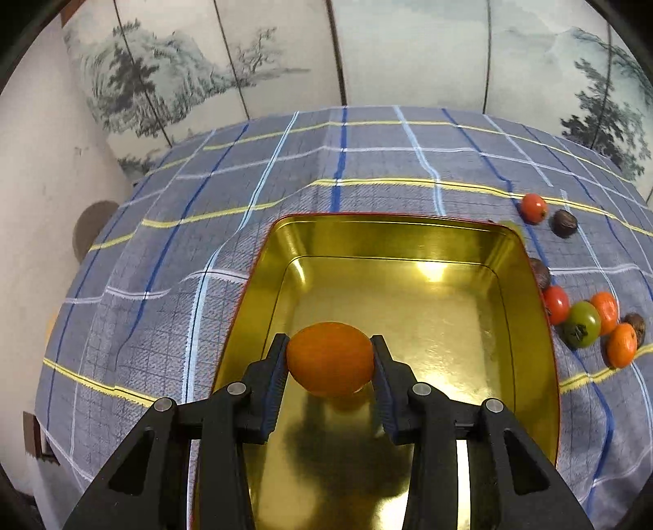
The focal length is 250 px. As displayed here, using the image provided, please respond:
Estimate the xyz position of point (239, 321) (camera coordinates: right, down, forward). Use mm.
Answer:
(-49, 25, 131)

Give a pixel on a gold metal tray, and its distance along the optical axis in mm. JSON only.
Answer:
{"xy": [392, 237], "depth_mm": 173}

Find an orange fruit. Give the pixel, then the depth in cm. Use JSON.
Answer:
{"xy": [329, 359], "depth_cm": 9.4}

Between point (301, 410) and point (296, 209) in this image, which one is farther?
point (296, 209)

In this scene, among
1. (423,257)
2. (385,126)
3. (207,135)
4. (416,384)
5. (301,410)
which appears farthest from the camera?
(207,135)

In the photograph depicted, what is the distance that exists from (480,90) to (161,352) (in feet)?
3.307

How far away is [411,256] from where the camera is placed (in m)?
0.187

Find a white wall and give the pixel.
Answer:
(37, 171)

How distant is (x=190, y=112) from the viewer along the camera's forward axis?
0.877 meters

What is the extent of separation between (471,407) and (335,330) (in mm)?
63

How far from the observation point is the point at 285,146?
0.347 meters

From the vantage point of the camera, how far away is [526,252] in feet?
0.415

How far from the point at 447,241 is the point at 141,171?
1.721 metres

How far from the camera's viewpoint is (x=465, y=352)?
14.5 centimetres

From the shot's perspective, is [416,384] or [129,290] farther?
[129,290]

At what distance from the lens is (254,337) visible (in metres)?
0.148

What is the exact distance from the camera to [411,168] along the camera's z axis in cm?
27.0

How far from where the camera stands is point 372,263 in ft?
0.637

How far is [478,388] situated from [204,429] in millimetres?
155

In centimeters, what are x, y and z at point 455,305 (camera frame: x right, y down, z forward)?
(9.3, 2.1, 16.5)

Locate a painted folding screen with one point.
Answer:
(408, 49)
